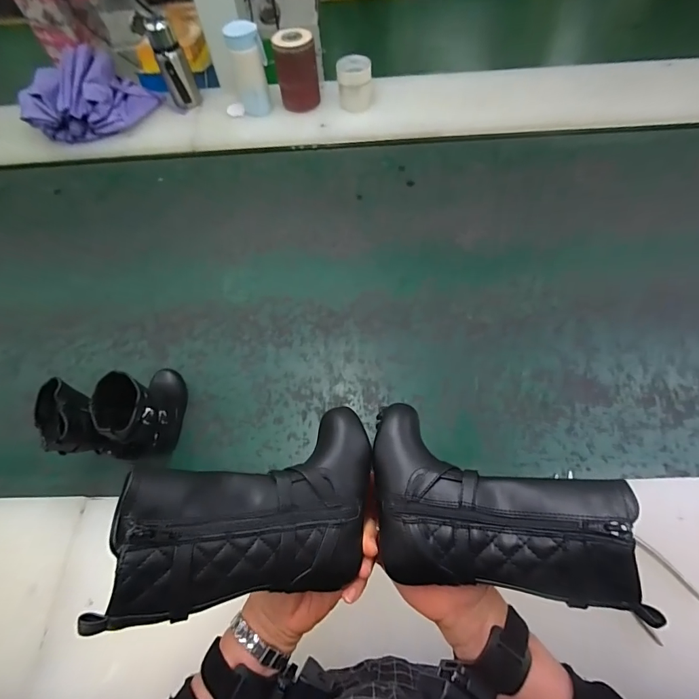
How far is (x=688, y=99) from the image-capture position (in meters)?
1.079

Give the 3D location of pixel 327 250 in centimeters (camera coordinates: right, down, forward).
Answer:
(-5.0, -22.2, 87.7)

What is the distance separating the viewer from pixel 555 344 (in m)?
0.715

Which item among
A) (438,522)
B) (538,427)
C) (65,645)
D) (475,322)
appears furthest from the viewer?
(475,322)

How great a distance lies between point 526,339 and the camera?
28.50 inches

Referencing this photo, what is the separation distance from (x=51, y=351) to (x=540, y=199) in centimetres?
111.0

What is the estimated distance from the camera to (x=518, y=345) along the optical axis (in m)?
0.719

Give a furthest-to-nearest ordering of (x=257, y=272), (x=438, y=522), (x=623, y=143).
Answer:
(x=623, y=143) > (x=257, y=272) > (x=438, y=522)

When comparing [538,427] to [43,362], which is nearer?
[538,427]

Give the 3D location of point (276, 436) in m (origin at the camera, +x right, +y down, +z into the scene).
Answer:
(-0.124, 0.147, 0.663)

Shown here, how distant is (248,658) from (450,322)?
0.590 meters

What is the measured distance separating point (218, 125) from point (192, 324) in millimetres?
519

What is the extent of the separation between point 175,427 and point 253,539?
0.438 metres

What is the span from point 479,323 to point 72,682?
78.2 centimetres

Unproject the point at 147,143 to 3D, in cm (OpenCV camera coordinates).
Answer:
(-52.7, -53.8, 102.1)

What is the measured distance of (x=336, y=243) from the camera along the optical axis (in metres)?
0.887

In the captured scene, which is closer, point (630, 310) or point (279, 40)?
point (630, 310)

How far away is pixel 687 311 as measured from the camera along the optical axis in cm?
76.6

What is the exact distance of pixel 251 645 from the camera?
315mm

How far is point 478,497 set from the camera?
0.974ft

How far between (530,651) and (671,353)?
63.3 cm

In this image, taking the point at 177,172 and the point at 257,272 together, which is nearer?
the point at 257,272

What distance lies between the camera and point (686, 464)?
59.7cm
